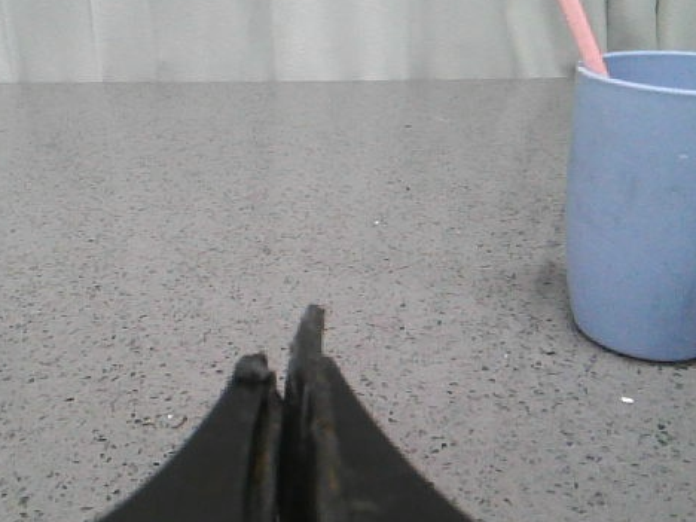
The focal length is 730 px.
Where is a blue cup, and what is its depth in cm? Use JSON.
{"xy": [668, 171], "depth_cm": 24.3}
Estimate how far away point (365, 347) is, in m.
0.292
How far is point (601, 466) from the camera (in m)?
0.228
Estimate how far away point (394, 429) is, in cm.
24.5
